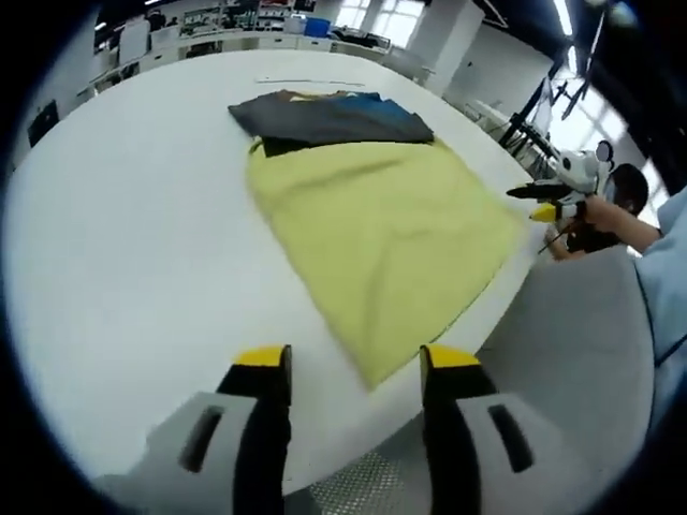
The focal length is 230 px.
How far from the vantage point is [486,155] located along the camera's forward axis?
1.509 feet

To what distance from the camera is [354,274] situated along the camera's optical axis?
0.562 ft

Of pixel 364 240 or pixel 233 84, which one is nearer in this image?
pixel 364 240

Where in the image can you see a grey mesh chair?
(580, 333)

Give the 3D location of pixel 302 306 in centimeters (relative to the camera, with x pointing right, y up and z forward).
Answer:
(-3.5, -3.7, 14.9)

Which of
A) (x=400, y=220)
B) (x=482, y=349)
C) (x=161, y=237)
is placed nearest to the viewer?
(x=161, y=237)

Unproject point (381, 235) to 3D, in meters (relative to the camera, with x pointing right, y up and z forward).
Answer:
(0.025, 0.015, 0.201)

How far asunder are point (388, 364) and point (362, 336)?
28 mm

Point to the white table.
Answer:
[140,247]

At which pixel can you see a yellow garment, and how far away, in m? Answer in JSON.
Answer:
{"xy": [386, 225], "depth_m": 0.210}

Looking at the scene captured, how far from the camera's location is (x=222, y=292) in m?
0.136

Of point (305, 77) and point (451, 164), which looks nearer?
point (451, 164)

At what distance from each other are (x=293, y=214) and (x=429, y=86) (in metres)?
4.397

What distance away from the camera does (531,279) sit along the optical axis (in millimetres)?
246

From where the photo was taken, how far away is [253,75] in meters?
0.376

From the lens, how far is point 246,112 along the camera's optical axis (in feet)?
0.836

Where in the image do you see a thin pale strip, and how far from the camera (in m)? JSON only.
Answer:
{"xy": [306, 81], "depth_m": 0.401}

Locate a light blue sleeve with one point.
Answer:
(666,290)

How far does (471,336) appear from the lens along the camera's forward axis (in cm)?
17.4

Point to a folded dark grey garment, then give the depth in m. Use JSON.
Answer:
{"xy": [311, 118], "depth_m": 0.272}

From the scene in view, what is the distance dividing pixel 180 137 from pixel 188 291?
0.233 m

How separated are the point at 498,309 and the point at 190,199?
32.8 cm

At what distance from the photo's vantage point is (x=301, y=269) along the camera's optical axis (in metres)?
0.161
